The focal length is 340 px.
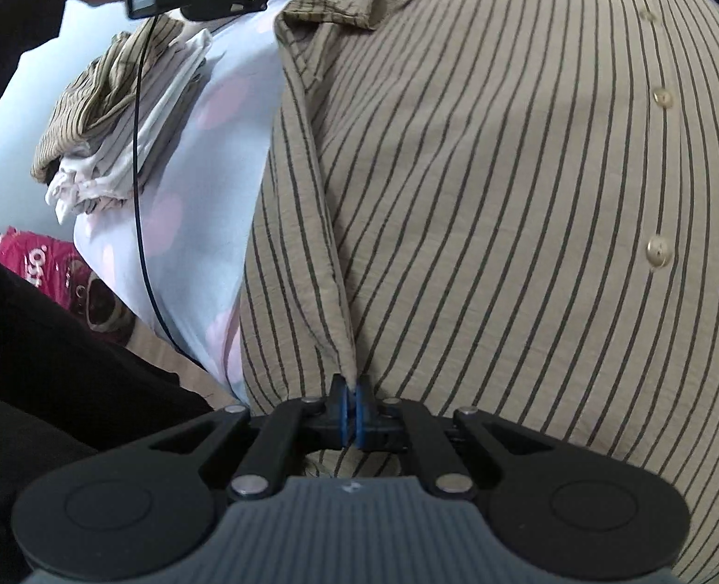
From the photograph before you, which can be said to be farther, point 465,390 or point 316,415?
point 465,390

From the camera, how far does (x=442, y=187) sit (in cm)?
17.0

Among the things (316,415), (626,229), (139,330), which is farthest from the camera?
(139,330)

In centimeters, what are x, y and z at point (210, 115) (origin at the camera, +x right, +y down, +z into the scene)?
(-16.5, -19.8, 32.8)

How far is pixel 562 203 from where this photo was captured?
140 mm

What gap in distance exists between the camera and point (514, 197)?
15.2 cm

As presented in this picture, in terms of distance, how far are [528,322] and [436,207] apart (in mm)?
73

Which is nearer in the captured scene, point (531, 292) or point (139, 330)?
point (531, 292)

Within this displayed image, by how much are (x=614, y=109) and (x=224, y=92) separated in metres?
0.372

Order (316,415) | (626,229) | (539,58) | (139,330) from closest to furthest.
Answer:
(316,415), (626,229), (539,58), (139,330)

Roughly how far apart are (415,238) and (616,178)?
109mm

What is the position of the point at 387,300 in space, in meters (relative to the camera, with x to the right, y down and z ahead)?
(0.014, 0.004, 0.173)

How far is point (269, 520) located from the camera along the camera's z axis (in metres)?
0.045

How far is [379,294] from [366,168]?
74 mm

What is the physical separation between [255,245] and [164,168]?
24.8cm

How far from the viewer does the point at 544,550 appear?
0.118 ft

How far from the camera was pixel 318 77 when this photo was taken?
0.780ft

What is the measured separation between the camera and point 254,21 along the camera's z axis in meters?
0.361

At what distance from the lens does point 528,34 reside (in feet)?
0.530

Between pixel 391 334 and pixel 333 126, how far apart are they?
0.480 ft

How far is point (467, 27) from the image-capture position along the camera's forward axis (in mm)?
184

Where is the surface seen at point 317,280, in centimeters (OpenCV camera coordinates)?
(-2.1, -0.6, 17.1)
